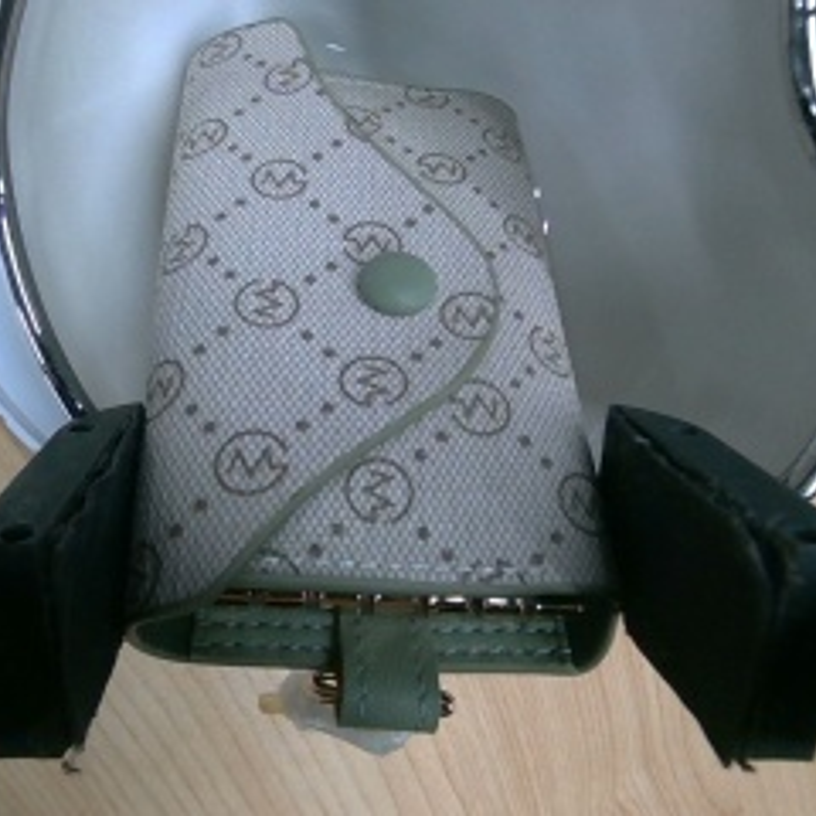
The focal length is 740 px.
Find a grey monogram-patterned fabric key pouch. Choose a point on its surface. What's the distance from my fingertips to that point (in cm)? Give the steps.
Where the fingertips would meet: at (370, 450), depth ~ 11.2 cm
Grey monogram-patterned fabric key pouch: at (368, 552), depth ~ 7.8 cm
Ahead = object depth - fingertip depth = 7.8 - 11.2 = -3.4 cm
Right of the fingertips ~ -0.3 cm
Down from the fingertips ~ 0.9 cm
Total distance = sqrt(ahead**2 + right**2 + down**2) = sqrt((-3.4)**2 + (-0.3)**2 + 0.9**2) = 3.5 cm
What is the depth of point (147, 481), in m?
0.085
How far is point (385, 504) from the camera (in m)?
0.080
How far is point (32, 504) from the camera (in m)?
0.069
